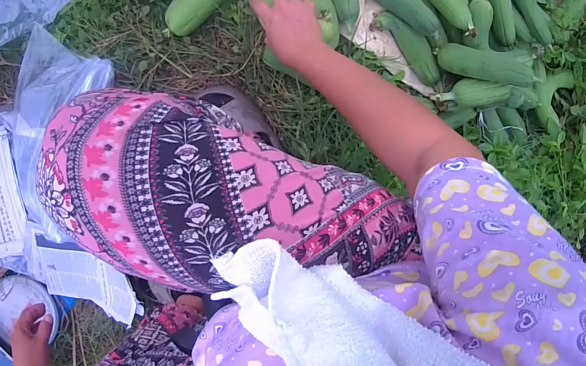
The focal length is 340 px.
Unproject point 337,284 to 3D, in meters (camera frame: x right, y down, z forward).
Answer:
(0.028, 0.064, 0.206)

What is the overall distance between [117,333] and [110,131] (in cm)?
71.7

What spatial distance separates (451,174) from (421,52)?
37.4 cm

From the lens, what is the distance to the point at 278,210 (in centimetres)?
25.0

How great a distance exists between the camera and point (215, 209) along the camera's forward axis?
8.57 inches

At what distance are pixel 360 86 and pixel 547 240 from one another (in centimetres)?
26.5

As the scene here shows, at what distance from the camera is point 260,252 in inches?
8.99

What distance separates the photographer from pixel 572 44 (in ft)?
1.729

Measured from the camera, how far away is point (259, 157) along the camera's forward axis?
261 mm

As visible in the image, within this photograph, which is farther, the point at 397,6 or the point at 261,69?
the point at 261,69

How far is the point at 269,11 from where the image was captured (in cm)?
43.4

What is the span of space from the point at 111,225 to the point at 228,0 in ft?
1.673

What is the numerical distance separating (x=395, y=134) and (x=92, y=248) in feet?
0.952

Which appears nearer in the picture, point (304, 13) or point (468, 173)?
point (468, 173)

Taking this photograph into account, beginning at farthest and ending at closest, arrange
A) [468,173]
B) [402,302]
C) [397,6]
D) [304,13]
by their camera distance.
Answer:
1. [397,6]
2. [304,13]
3. [468,173]
4. [402,302]

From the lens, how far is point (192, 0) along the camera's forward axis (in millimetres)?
494

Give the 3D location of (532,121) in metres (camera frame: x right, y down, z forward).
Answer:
(0.578, -0.137, 0.654)

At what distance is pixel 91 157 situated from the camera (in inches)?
6.81

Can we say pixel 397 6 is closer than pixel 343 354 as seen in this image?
No

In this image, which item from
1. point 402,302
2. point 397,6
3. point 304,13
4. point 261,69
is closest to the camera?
point 402,302

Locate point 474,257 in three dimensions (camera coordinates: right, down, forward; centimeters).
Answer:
(10.8, 4.6, 17.9)

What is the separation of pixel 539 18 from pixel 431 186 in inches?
20.90

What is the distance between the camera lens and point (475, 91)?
0.512 metres
